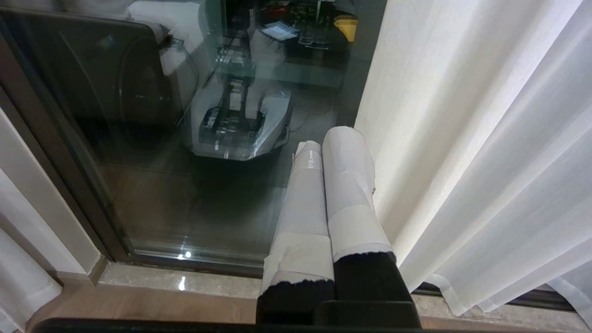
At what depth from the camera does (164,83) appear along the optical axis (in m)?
0.66

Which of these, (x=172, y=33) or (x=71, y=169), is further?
(x=71, y=169)

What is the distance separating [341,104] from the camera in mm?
669

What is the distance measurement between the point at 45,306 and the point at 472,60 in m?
1.48

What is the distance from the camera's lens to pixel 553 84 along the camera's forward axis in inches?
20.52

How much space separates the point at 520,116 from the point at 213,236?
0.97 m

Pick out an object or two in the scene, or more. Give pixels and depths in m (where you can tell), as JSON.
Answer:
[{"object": "glass", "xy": [138, 138]}, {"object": "stone sill", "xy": [185, 282], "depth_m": 1.162}]

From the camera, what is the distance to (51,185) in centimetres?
88.0

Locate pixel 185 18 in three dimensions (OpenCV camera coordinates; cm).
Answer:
(-21.7, -29.1, 56.1)

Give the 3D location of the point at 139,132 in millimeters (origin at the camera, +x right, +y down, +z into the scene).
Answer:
(-409, -99, 759)

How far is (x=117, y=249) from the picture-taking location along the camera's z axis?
114.4 cm

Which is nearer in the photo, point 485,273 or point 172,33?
point 172,33

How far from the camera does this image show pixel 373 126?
52.0 cm

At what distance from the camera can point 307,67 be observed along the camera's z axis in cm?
61.4

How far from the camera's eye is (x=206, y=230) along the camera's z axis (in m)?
1.06

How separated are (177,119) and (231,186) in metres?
0.26

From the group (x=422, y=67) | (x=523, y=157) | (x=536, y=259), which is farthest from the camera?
(x=536, y=259)

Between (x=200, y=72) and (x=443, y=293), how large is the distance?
1263 millimetres
